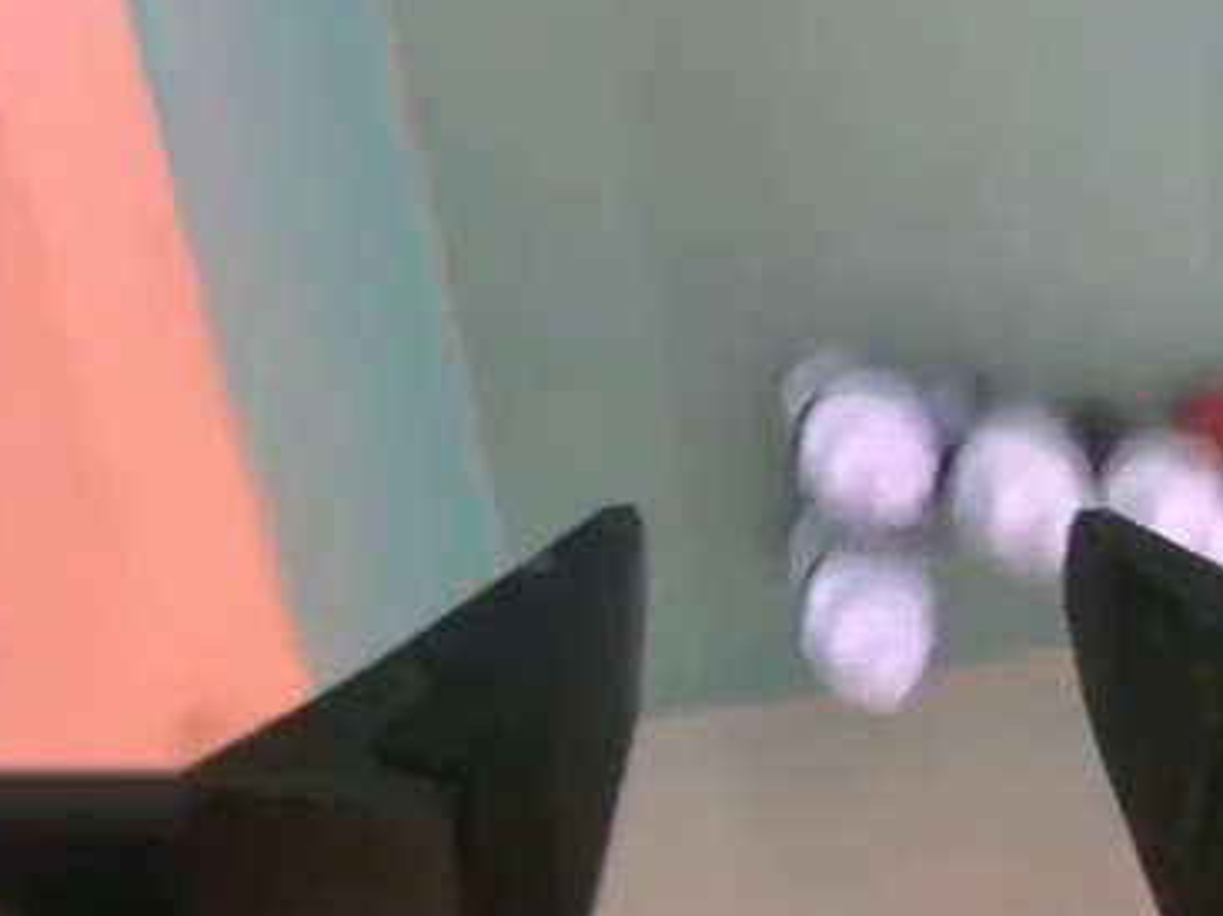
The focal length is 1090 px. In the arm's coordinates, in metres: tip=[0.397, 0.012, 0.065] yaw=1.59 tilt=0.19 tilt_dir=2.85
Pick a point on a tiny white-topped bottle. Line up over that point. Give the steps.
Tiny white-topped bottle: pixel (863, 422)
Where the gripper would land: (820, 481)
Error right in the image ~ 0.006 m
Error up in the image ~ 0.008 m
Image right, in the arm's axes = (cos(yaw), sin(yaw)) = (cos(1.59), sin(1.59)) = (-0.019, 1.000)
Image up, in the arm's axes = (-sin(yaw), cos(yaw)) = (-1.000, -0.019)
Move = error right * image right + error up * image up = 0.006 * (-0.019, 1.000) + 0.008 * (-1.000, -0.019) = (-0.008, 0.006) m
New position = tip + move = (0.397, 0.012) + (-0.008, 0.006) = (0.389, 0.018) m
Length of the move = sqrt((-0.008)**2 + 0.006**2) = 0.010 m
Already lined up (within 0.02 m)? 0.010 < 0.02, so yes
